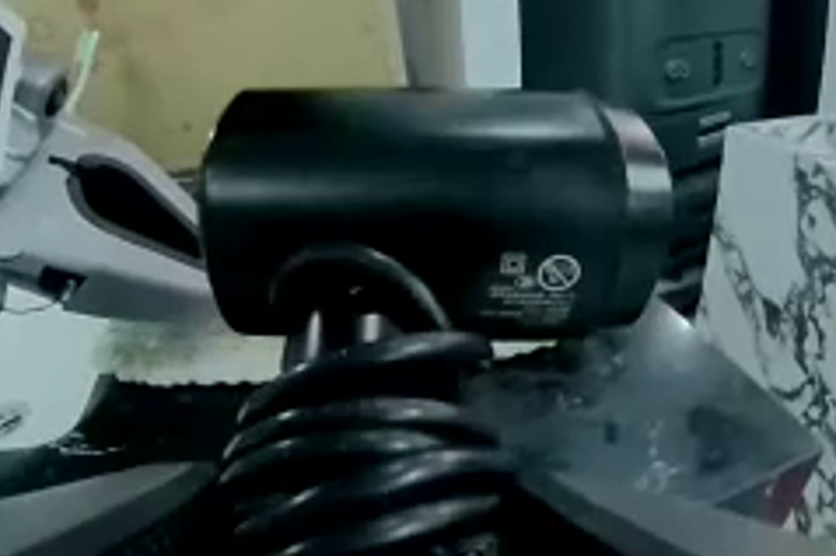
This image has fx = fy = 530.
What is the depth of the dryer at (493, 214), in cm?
13.2
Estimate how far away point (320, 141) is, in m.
0.126
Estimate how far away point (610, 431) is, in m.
0.178
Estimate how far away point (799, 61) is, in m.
1.005
